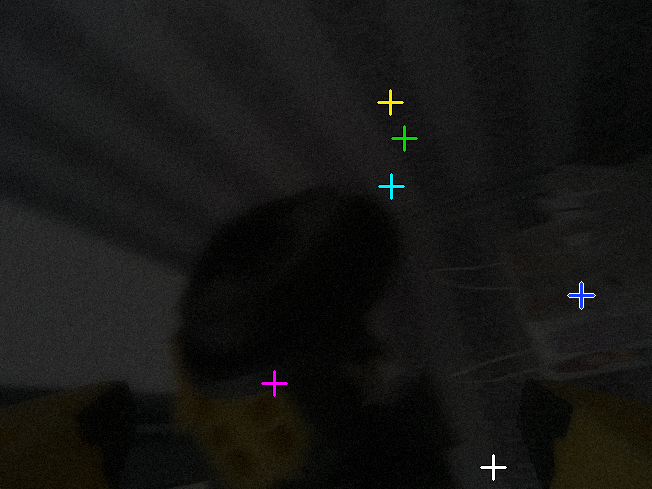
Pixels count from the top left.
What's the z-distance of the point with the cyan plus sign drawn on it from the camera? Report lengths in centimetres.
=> About 71.6 cm.
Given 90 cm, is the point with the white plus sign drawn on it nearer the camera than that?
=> yes
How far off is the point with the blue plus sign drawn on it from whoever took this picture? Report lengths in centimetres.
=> About 38.9 cm from the camera.
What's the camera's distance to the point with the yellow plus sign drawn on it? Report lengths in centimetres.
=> Around 53.7 cm.
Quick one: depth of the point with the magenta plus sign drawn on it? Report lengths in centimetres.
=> Somewhere near 11.7 cm.
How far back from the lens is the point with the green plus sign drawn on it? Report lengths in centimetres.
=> 60.3 cm from the camera.
